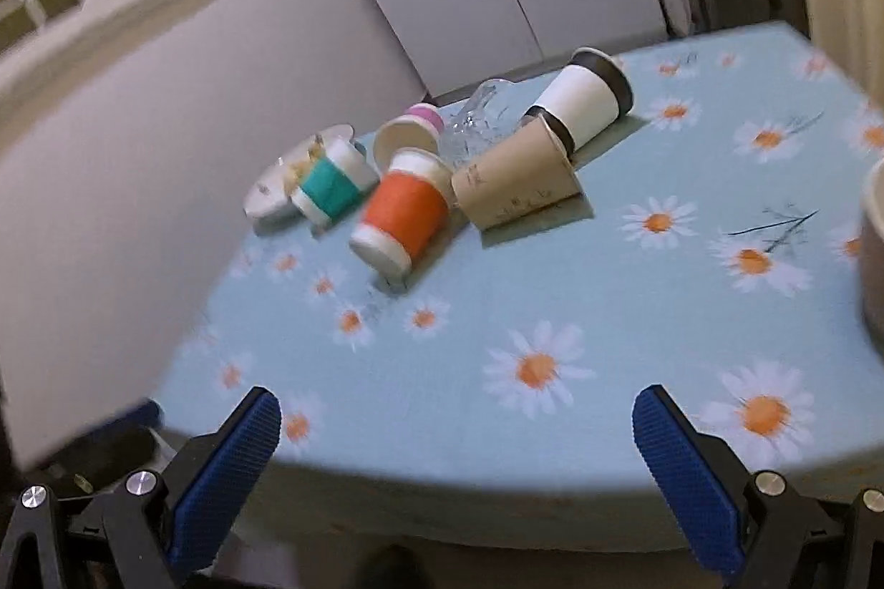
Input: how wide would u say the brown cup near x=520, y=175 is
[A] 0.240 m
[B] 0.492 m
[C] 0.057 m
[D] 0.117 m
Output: [C] 0.057 m
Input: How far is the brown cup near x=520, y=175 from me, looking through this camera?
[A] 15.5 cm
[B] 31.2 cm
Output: [B] 31.2 cm
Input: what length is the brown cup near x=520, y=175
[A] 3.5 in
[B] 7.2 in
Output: [A] 3.5 in
